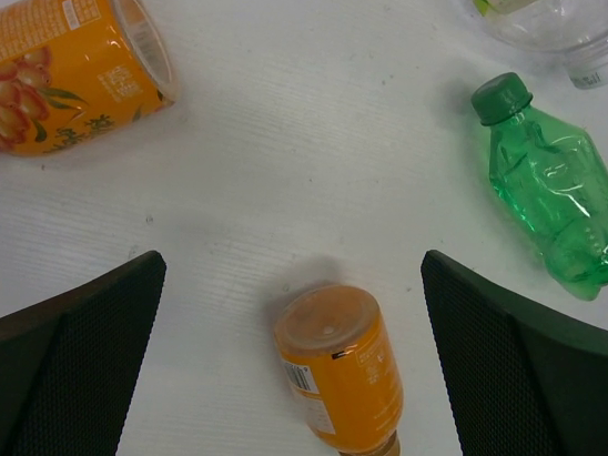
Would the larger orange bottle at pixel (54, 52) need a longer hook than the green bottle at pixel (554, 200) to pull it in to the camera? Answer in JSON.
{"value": "no"}

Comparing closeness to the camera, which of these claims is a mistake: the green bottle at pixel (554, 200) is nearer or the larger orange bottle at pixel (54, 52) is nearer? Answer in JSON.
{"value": "the green bottle is nearer"}

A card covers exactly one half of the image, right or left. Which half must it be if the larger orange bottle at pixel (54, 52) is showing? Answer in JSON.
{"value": "right"}

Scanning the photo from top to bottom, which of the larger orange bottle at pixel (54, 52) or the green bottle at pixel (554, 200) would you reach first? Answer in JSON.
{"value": "the larger orange bottle"}

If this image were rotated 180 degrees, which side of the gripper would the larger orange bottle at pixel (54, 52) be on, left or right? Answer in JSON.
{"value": "right"}

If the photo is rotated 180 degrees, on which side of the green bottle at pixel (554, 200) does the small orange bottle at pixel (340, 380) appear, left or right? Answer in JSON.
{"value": "right"}

